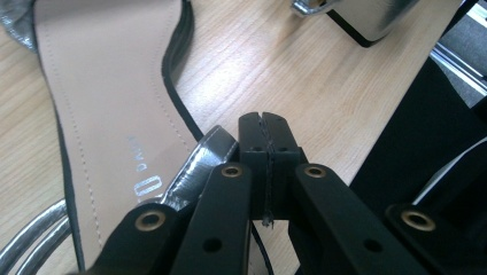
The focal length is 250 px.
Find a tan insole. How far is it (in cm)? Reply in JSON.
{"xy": [103, 38], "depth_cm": 13.1}
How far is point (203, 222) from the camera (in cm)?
5.7
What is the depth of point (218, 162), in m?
0.086
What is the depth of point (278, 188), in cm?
8.6
